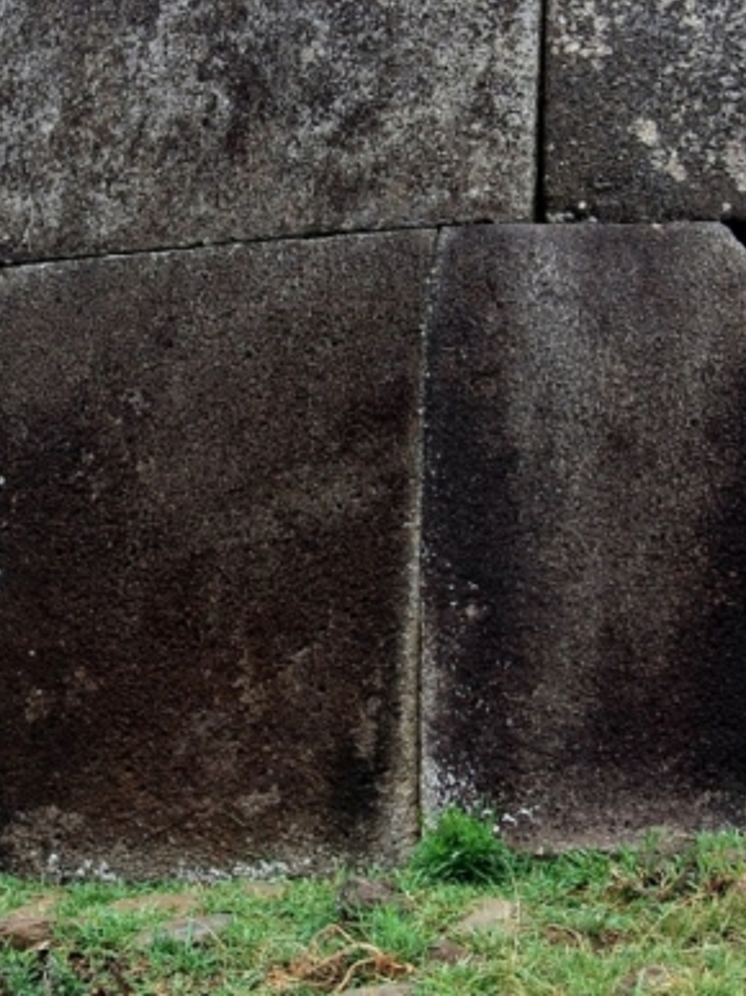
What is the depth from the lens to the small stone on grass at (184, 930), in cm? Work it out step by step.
Opposite edges: (138, 937), (228, 927)
Physical size across the line of sight ≈ 14.8 cm
Apparent size = √((228 - 138)² + (937 - 927)²) = 91 px
Focal length ≈ 2230 px
Depth = focal length · physical size / apparent size = 2230 · 14.8 / 91 = 362.7 cm
